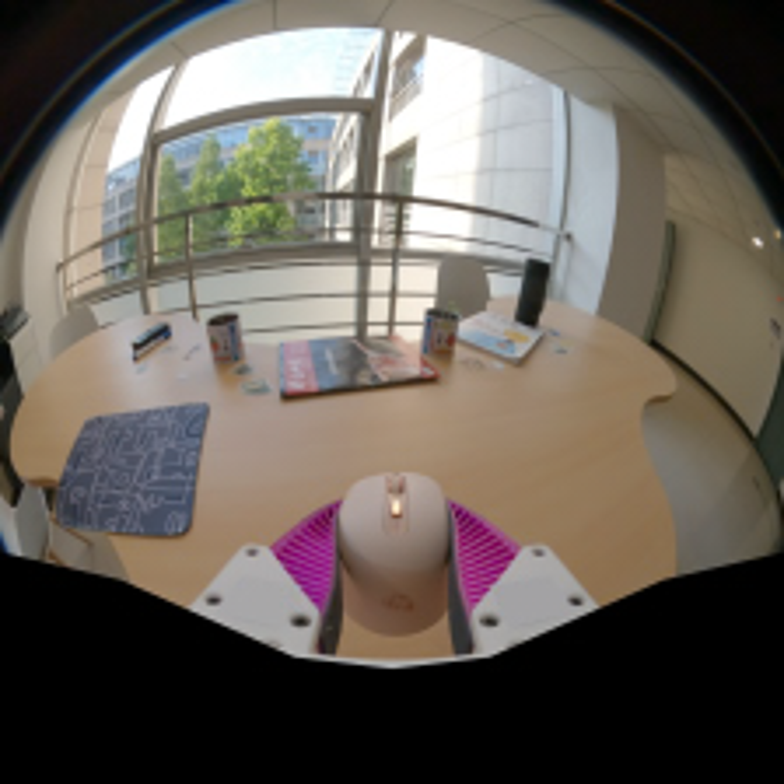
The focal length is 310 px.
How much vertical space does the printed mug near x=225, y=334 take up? 0.082 m.
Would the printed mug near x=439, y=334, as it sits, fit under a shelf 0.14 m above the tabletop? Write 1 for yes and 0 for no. 1
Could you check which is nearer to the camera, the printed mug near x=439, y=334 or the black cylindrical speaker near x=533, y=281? The printed mug.
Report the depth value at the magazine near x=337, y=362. 0.568 m.
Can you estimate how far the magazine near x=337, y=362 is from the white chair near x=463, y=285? 1.210 m.
